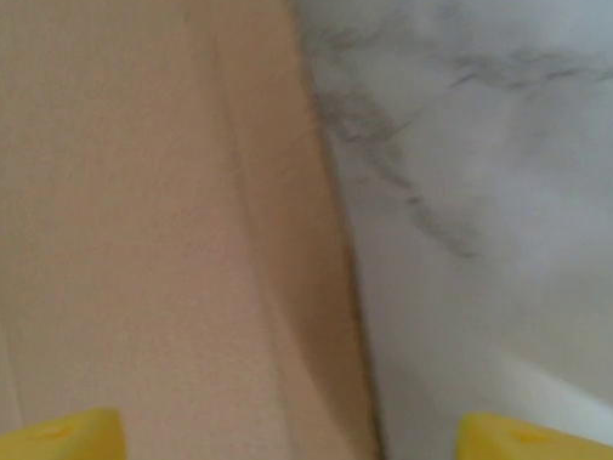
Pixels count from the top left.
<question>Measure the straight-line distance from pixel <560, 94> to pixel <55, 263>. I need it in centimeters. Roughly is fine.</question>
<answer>approx. 18 cm</answer>
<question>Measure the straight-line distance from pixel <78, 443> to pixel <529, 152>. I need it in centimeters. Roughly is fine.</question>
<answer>approx. 10 cm</answer>
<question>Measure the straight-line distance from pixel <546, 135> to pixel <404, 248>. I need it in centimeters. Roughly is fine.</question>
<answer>approx. 4 cm</answer>
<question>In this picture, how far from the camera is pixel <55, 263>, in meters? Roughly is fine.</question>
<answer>approx. 0.19 m</answer>
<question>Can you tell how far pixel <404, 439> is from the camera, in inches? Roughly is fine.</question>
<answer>approx. 5 in</answer>
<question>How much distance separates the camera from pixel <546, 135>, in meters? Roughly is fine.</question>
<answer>approx. 0.10 m</answer>
